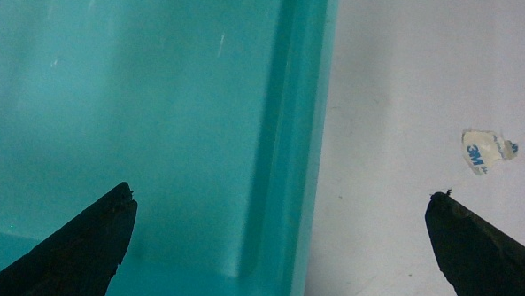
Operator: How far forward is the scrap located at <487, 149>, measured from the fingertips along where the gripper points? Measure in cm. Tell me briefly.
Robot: Close to 10.5 centimeters.
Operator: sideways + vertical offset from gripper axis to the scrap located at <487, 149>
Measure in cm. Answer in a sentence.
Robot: The gripper should go 13.7 centimeters right and 5.8 centimeters down.
